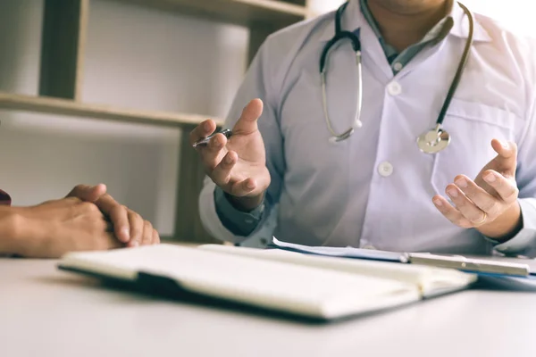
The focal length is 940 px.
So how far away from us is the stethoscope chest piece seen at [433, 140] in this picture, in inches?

54.5 in.

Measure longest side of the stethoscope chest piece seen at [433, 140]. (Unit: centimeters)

4.9 cm.

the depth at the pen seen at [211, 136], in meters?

1.158 m.

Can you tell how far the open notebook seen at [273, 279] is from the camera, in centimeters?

73.9 cm.

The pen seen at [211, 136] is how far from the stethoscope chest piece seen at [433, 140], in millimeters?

386 mm.

